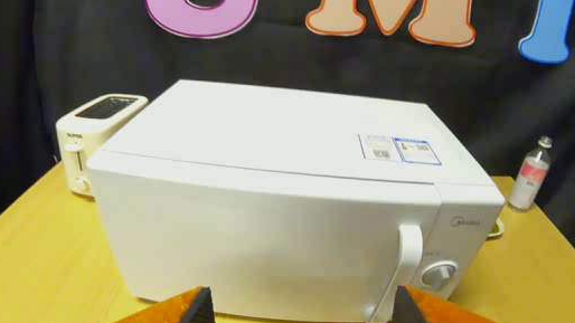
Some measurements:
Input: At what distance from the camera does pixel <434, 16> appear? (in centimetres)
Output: 56.6 centimetres
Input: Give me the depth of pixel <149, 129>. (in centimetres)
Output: 35.1 centimetres
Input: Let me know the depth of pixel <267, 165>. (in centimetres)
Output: 30.5 centimetres
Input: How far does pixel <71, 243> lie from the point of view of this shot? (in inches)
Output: 18.8 inches
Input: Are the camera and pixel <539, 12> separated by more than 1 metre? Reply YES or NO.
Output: NO
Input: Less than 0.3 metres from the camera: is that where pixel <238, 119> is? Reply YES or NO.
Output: NO
